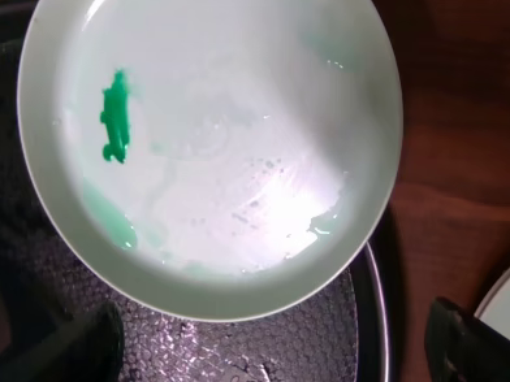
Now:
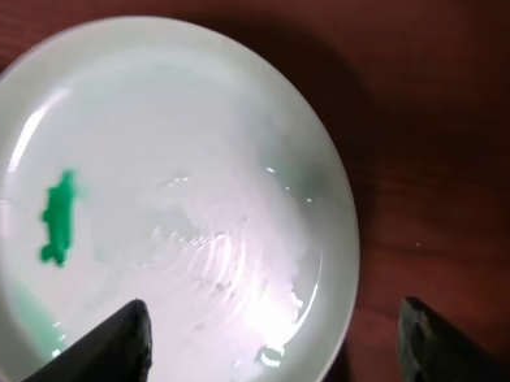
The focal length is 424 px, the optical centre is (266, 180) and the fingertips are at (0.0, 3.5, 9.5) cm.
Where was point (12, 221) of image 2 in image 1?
[75, 126]
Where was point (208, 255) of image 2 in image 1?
[257, 137]
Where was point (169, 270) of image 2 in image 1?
[221, 155]
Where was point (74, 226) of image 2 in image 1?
[130, 124]
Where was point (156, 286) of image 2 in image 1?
[211, 171]
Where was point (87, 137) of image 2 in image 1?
[134, 35]
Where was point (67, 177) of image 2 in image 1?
[119, 76]
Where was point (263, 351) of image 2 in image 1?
[315, 221]
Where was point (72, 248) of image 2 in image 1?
[130, 145]
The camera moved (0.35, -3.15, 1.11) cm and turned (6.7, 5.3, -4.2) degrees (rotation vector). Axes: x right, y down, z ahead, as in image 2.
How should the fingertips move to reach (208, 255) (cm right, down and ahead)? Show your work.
Match in image 1: (257, 137)
Lens distortion: small
Corrected for the turn = (257, 137) rotated by (-6.7, -5.3, 4.2) degrees = (219, 185)
Disparity in y = 185 - 255 = -70 px
Pixels from centre = 185 - 180 = 5 px
Depth = (focal length * move down - pixels from centre * move ahead) / disparity = (424 * (-3.15) - 5 * 1.11) / (-70) = (-1335.6 - 5.55) / (-70) = -1341.15 / (-70) = 19.2 cm
Right of the camera = (x - centre x) * depth / focal length = (208 - 266) * 19.2 / 424 = -2.6 cm
Down from the camera = (y - centre y) * depth / focal length = (255 - 180) * 19.2 / 424 = 3.4 cm
Offset = (right, down, depth) - fingertips = (-2.6, 3.4, 19.2) - (0.0, 3.5, 9.5) = (-2.6, -0.1, 9.7) cm
Would the fingertips close on that exact spot? no
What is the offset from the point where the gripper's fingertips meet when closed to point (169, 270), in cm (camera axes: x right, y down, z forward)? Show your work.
Match in image 1: (221, 155)
Lens distortion: small
Corrected for the turn = (221, 155) rotated by (-6.7, -5.3, 4.2) degrees = (181, 200)
Disparity in y = 200 - 270 = -70 px
Pixels from centre = 200 - 180 = 20 px
Depth = (focal length * move down - pixels from centre * move ahead) / disparity = (424 * (-3.15) - 20 * 1.11) / (-70) = (-1335.6 - 22.2) / (-70) = -1357.8 / (-70) = 19.4 cm
Right of the camera = (x - centre x) * depth / focal length = (169 - 266) * 19.4 / 424 = -4.4 cm
Down from the camera = (y - centre y) * depth / focal length = (270 - 180) * 19.4 / 424 = 4.1 cm
Offset = (right, down, depth) - fingertips = (-4.4, 4.1, 19.4) - (0.0, 3.5, 9.5) = (-4.4, 0.6, 9.9) cm
Would the fingertips close on that exact spot? no
